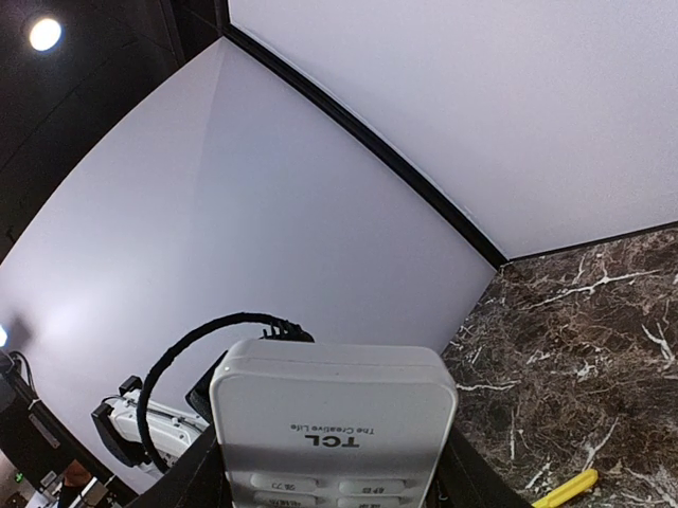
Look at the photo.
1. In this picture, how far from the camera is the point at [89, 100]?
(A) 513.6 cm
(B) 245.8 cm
(B) 245.8 cm
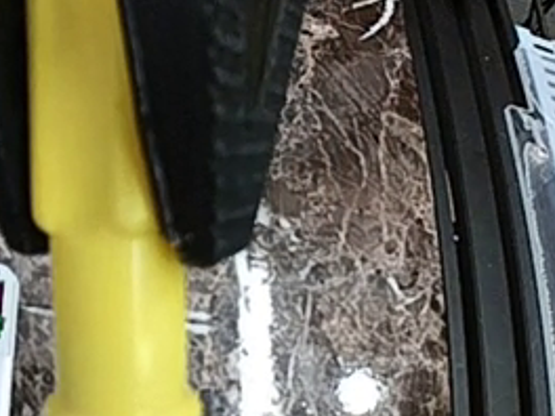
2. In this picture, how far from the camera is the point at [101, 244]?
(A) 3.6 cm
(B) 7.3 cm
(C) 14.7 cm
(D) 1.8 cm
(B) 7.3 cm
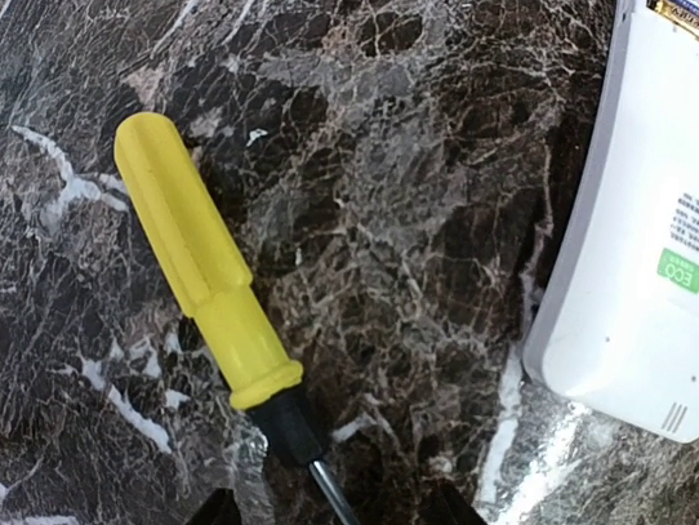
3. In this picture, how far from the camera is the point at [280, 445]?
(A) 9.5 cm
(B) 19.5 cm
(A) 9.5 cm
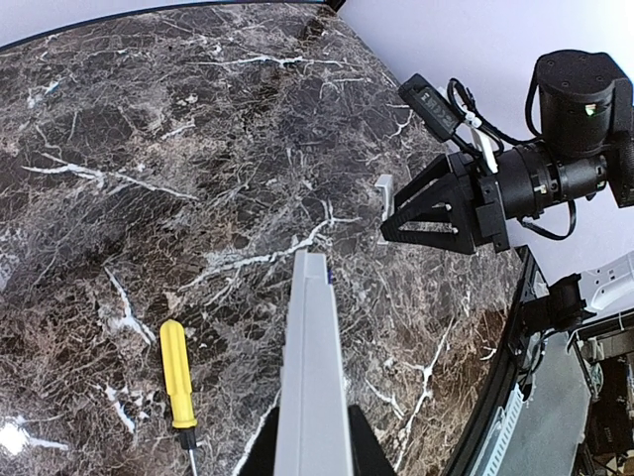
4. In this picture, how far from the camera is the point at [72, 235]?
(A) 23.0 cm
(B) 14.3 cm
(A) 23.0 cm
